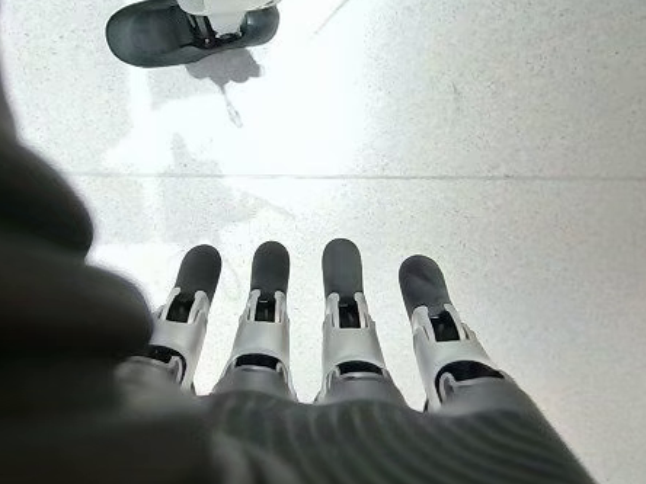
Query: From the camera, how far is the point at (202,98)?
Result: That's 50.8 cm.
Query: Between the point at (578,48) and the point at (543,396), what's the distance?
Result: approx 51.2 cm
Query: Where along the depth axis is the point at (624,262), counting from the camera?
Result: About 66.1 cm.
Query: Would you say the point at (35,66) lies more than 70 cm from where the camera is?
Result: Nope
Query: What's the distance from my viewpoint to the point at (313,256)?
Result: 60.4 cm from the camera.
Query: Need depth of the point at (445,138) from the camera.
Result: Estimated at 57.4 cm.
